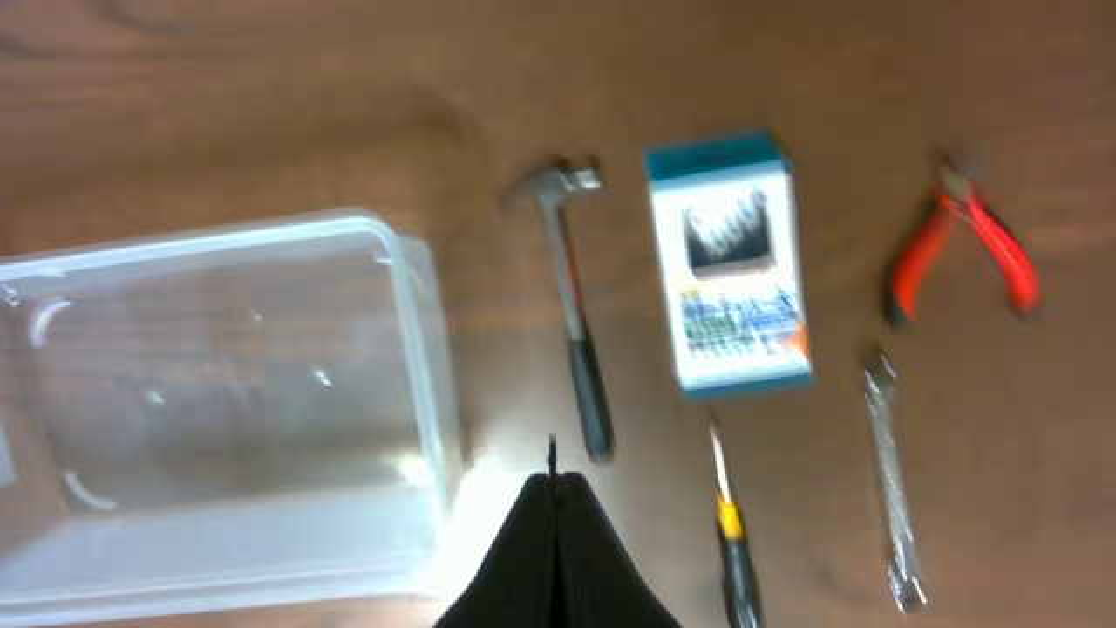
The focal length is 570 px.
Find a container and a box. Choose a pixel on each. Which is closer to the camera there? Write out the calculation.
Container: pixel (231, 442), depth: about 38.2 cm
Box: pixel (719, 180), depth: about 32.0 cm
Compare the depths: 32.0 < 38.2
Closer to the camera: box
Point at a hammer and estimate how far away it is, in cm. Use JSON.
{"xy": [560, 182], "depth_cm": 33.3}
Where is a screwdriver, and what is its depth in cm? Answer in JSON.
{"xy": [741, 587], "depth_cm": 35.3}
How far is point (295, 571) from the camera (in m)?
0.390
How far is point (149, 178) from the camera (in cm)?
36.3
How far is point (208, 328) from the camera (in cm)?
37.3
